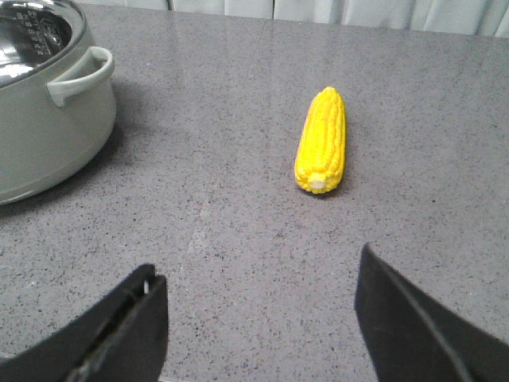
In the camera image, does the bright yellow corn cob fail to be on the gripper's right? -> No
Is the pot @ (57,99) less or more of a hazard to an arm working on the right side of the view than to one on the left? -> Less
